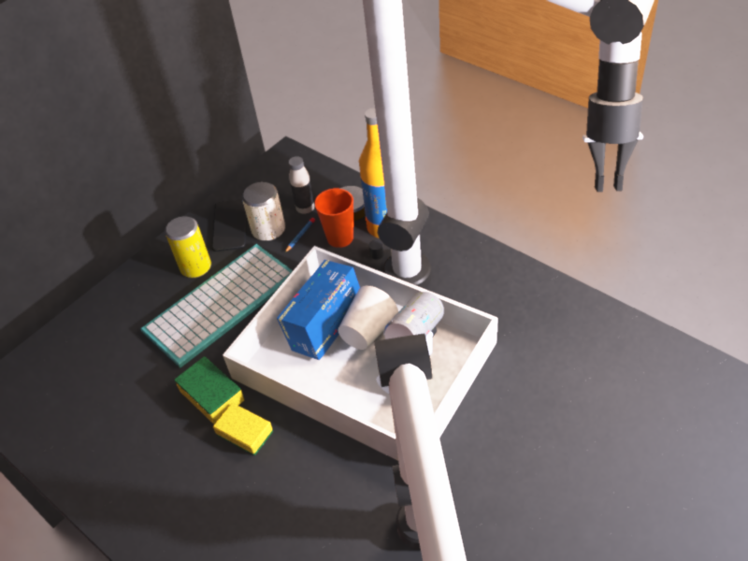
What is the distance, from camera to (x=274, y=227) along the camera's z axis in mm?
1706

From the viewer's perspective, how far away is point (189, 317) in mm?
1588

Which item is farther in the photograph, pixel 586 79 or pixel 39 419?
pixel 586 79

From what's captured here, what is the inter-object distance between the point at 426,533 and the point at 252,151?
1.397m

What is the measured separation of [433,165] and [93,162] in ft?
4.855

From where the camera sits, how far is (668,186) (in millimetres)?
2743

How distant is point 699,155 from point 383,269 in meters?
1.717

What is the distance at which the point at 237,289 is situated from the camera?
1.625m

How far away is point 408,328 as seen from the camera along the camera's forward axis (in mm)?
1368

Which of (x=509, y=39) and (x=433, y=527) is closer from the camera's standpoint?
(x=433, y=527)

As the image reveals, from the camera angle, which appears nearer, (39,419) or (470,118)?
(39,419)

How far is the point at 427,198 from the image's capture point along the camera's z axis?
9.197ft

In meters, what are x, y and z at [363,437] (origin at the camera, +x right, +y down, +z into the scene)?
(-0.018, 0.268, 1.372)

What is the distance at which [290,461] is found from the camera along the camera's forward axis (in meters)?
1.381

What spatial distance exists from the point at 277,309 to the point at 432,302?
0.313 m

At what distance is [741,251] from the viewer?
99.59 inches

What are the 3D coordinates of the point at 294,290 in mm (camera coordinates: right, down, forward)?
(-156, 19, 1586)
